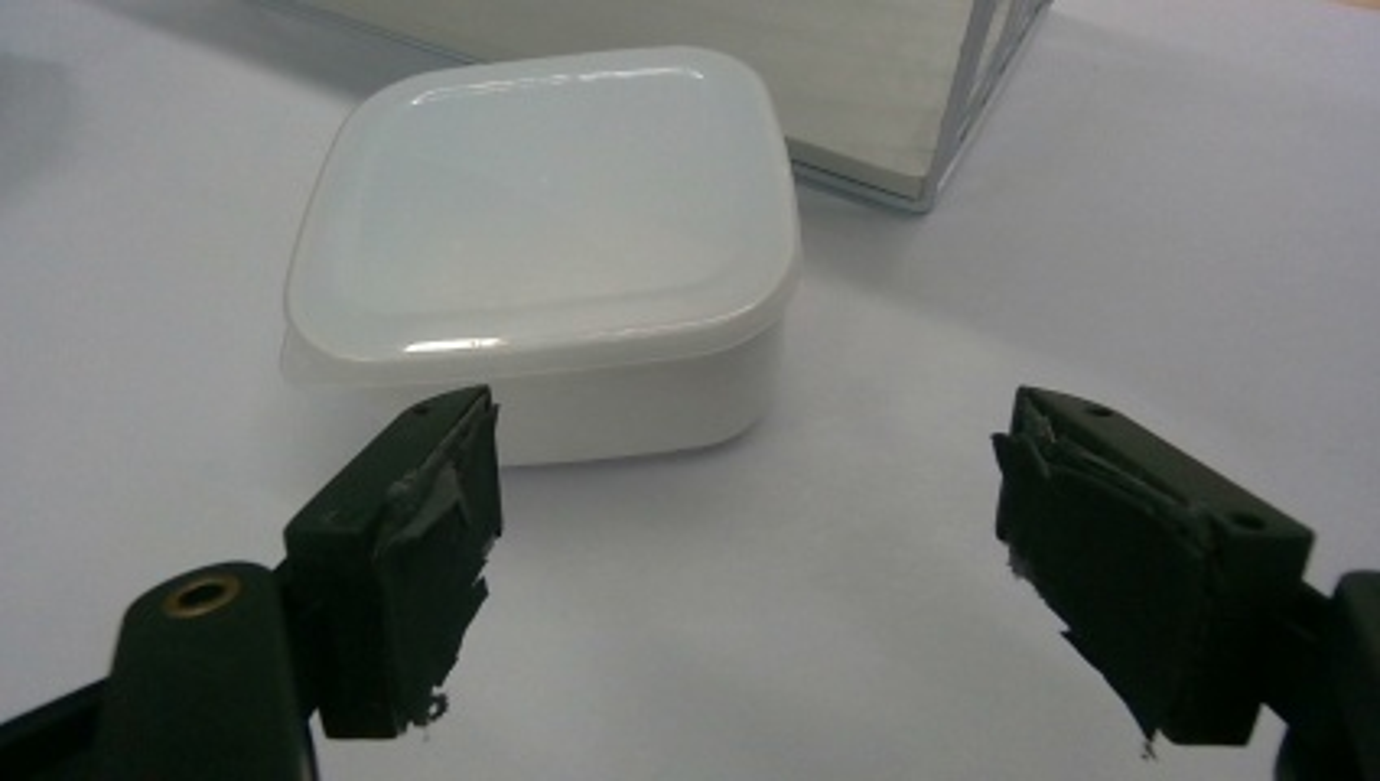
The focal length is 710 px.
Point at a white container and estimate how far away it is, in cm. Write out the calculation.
Location: (545, 245)
Edge pixels: (287, 281), (800, 239)
Apparent size = √((800 − 287)² + (281 − 239)²) = 515 px
Actual size ≈ 12.4 cm
Distance = focal length × actual size / apparent size = 710 × 12.4 / 515 = 17.1 cm
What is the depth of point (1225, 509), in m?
0.066
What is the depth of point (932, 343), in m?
0.226
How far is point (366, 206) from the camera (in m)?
0.184
